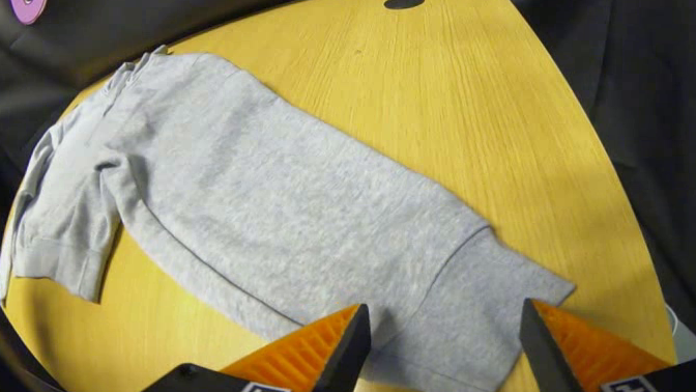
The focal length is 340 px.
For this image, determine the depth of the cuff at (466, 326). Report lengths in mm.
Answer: about 144 mm
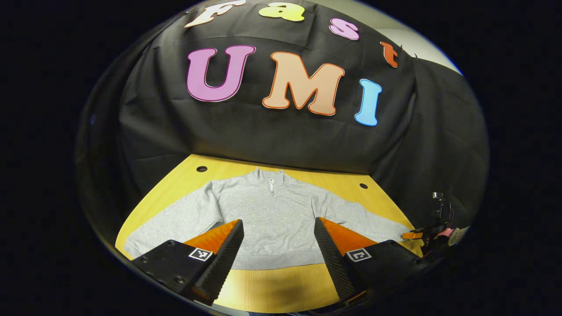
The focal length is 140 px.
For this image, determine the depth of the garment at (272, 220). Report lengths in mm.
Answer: about 404 mm
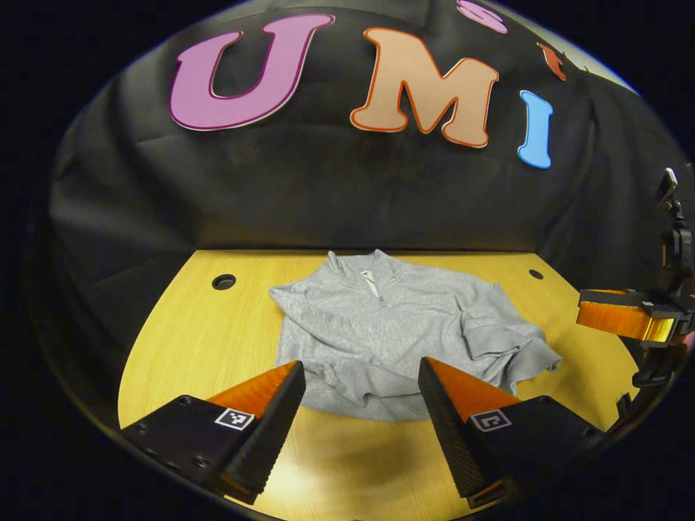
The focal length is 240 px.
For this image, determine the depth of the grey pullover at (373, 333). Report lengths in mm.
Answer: about 360 mm
